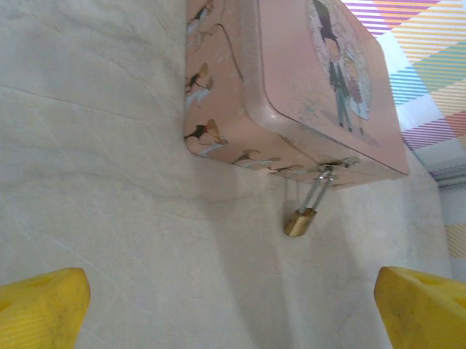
Relative to the point where the closed fingertips meet, find the position of the small brass padlock along the camera axes x right, y down, z forward. Give the answer in inches.
(2.6, 0.3, 6.9)
